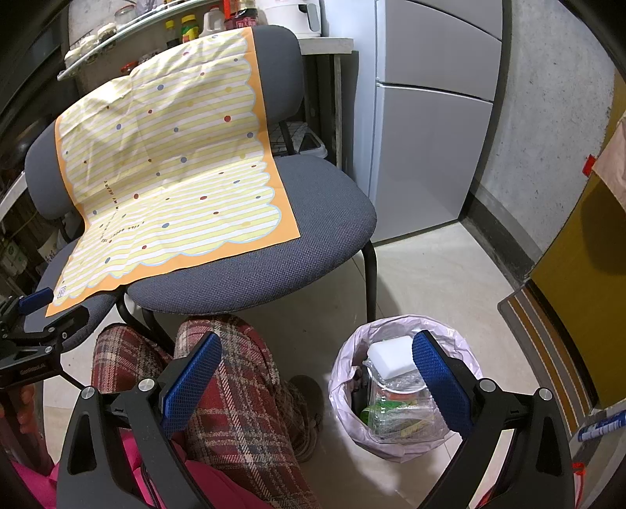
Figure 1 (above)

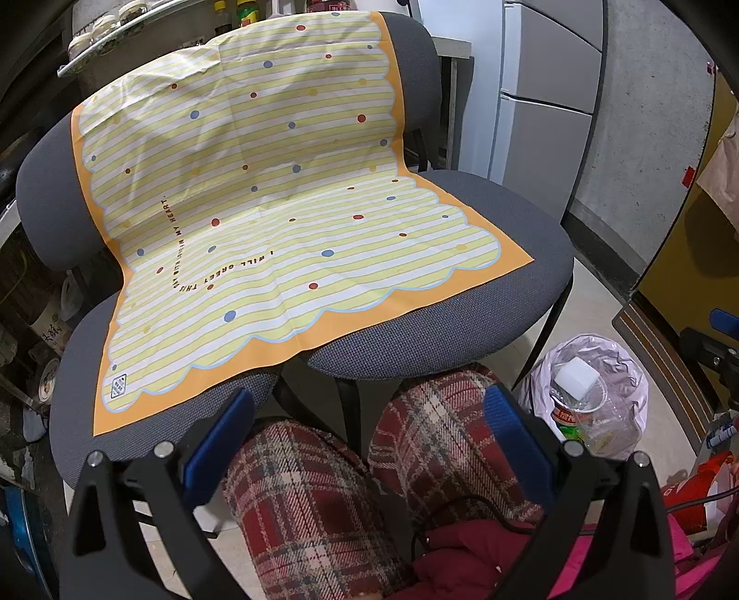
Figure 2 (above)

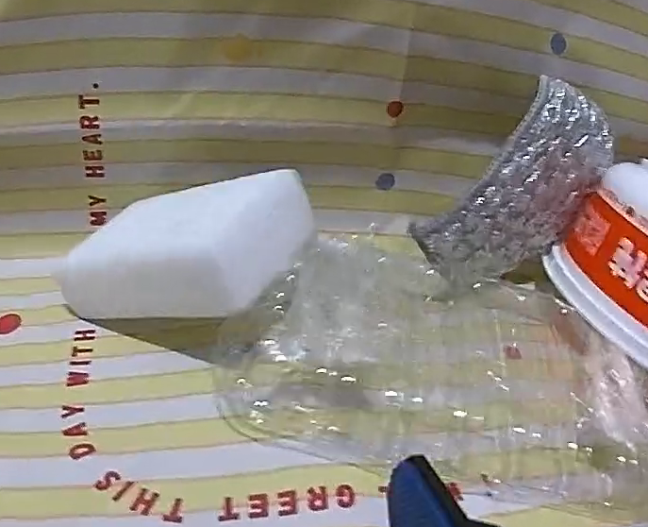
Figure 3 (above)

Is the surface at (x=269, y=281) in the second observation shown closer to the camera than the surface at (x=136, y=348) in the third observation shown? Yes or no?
no
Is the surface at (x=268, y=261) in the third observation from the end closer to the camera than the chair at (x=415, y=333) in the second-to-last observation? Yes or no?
no
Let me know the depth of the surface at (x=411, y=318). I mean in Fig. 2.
about 27.2 cm
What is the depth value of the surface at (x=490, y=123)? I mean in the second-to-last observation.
about 57.4 cm
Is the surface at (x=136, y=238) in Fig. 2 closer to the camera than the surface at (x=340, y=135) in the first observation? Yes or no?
yes
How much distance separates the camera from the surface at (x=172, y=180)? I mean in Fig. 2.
about 34.5 cm
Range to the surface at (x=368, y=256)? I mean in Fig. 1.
about 36.3 cm
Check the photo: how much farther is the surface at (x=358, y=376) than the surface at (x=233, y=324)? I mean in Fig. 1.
about 13.3 cm
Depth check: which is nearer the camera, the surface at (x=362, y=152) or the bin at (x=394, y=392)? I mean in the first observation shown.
the bin at (x=394, y=392)
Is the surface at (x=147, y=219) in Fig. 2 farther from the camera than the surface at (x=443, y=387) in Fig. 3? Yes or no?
yes
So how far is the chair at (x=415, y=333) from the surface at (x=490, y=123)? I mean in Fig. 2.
about 65.8 cm
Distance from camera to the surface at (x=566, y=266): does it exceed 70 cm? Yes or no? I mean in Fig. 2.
no
